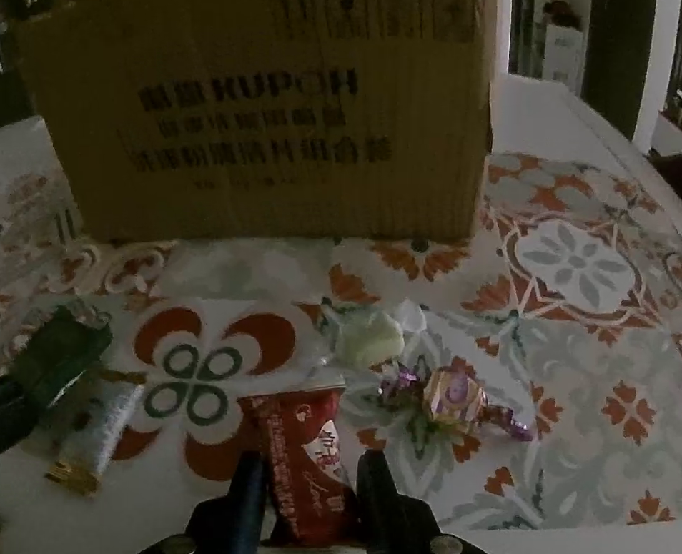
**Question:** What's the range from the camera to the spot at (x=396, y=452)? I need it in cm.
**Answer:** 14.2 cm

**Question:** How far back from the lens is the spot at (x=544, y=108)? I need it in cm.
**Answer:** 42.9 cm

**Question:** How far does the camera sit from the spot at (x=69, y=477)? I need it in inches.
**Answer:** 4.9 in

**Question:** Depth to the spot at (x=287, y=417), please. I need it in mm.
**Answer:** 115 mm

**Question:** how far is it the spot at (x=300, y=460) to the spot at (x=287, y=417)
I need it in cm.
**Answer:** 1.4 cm

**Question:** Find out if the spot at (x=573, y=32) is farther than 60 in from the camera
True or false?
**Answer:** true

